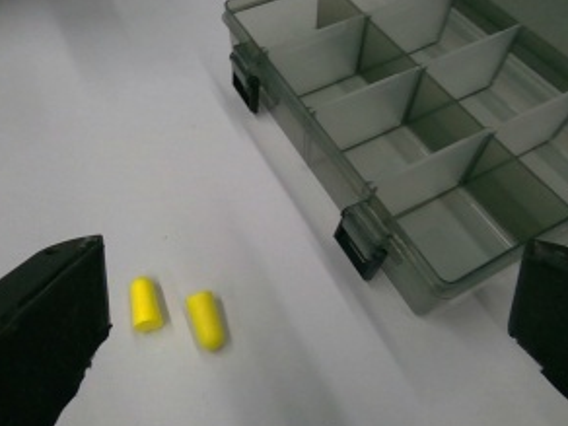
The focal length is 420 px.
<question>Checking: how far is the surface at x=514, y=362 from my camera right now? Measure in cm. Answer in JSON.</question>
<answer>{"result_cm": 17.8}</answer>
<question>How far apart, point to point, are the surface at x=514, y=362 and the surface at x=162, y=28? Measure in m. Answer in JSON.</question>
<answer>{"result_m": 0.293}</answer>
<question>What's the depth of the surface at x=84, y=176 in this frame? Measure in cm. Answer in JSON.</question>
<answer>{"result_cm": 23.2}</answer>
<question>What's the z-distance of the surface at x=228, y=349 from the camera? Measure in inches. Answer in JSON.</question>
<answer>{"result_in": 7.2}</answer>
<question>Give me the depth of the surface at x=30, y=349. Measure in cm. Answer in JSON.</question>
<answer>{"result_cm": 6.1}</answer>
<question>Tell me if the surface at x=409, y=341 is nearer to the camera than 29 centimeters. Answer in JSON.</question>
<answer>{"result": true}</answer>
